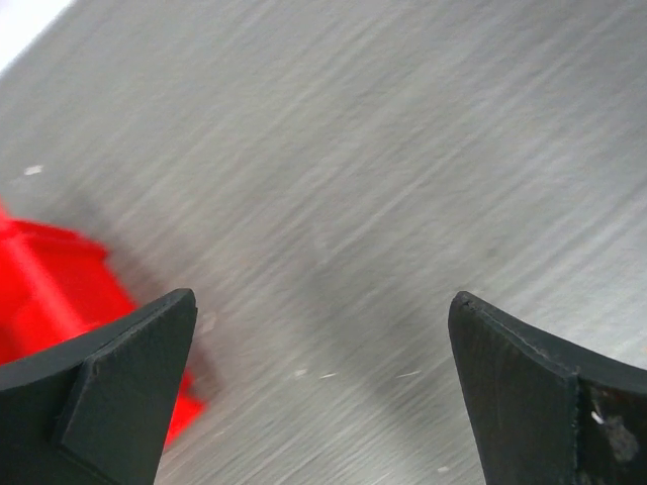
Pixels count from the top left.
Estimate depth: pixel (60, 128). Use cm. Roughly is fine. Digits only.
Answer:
36
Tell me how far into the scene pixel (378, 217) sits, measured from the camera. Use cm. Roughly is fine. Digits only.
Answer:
27
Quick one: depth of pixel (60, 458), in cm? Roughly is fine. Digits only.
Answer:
8
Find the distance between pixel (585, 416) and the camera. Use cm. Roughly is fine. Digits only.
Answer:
7
